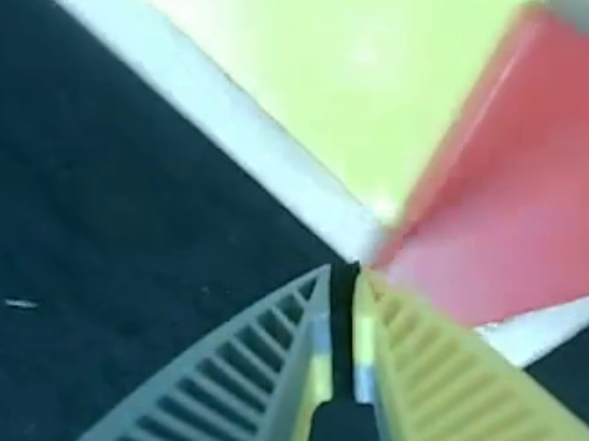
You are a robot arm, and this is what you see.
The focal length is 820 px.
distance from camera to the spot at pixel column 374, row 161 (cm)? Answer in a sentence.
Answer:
The z-distance from the camera to the spot at pixel column 374, row 161 is 13.8 centimetres.
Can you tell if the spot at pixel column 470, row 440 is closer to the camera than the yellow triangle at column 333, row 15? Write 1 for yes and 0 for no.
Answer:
1
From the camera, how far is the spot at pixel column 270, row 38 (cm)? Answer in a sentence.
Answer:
The z-distance from the camera to the spot at pixel column 270, row 38 is 12.8 centimetres.
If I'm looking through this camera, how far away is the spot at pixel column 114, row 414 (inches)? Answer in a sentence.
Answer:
From the viewpoint of this photo, the spot at pixel column 114, row 414 is 3.8 inches away.
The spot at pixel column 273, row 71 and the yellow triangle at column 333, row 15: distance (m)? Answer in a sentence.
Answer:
The distance of the spot at pixel column 273, row 71 from the yellow triangle at column 333, row 15 is about 0.014 metres.
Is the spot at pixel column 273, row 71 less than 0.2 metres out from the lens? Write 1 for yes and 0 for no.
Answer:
1
